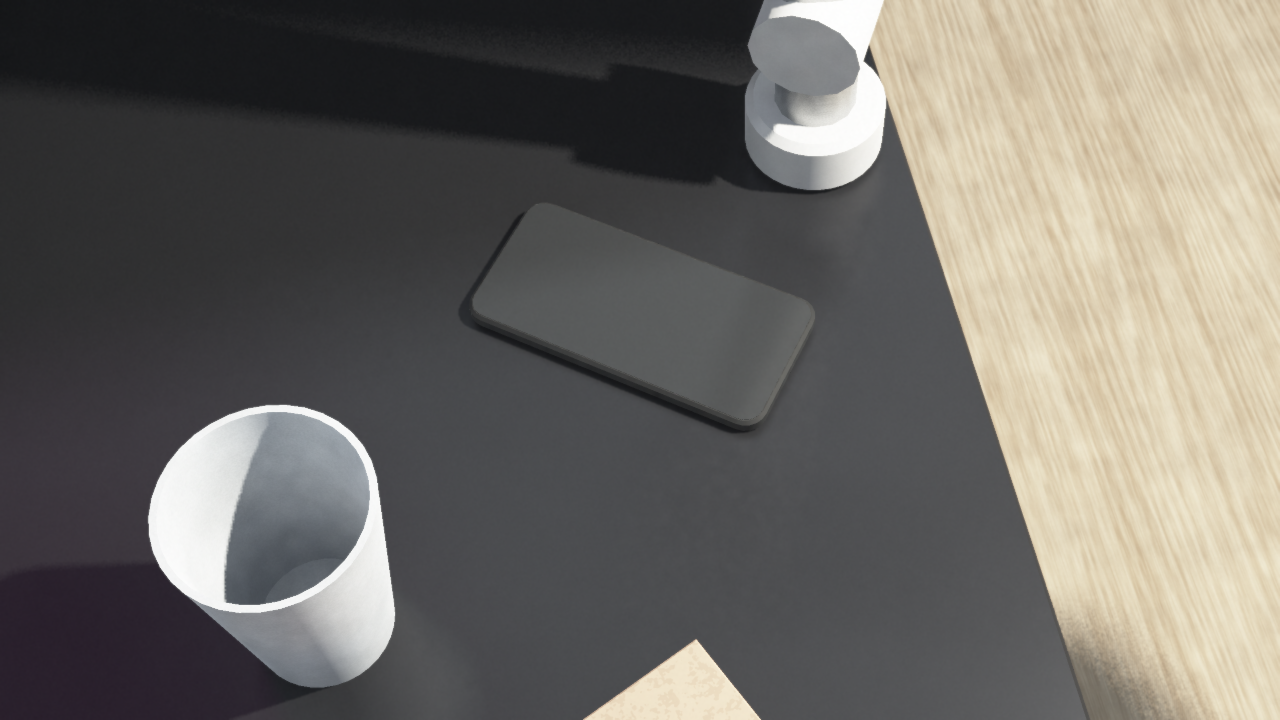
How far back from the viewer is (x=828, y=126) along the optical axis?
0.831m

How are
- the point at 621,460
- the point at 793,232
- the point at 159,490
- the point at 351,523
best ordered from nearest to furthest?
the point at 159,490, the point at 351,523, the point at 621,460, the point at 793,232

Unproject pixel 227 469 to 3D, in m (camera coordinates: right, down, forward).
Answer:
(-0.164, 0.044, 0.692)

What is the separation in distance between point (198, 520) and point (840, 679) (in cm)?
27.0

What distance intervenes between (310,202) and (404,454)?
0.506 ft

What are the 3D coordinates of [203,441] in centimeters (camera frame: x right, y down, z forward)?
(-16.9, 3.2, 67.3)

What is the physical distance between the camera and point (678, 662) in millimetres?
699

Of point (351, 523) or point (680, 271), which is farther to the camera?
point (680, 271)

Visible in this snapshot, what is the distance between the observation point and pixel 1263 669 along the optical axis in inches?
57.89

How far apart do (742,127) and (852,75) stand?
0.359 ft

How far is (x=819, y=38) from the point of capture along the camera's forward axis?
0.763 m

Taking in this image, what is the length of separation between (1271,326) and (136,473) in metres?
1.188

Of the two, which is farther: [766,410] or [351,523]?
[766,410]

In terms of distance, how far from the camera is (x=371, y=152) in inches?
34.68

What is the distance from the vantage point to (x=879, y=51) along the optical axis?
72.39 inches

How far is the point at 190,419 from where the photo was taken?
31.72 inches

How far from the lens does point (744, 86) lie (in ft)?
2.922
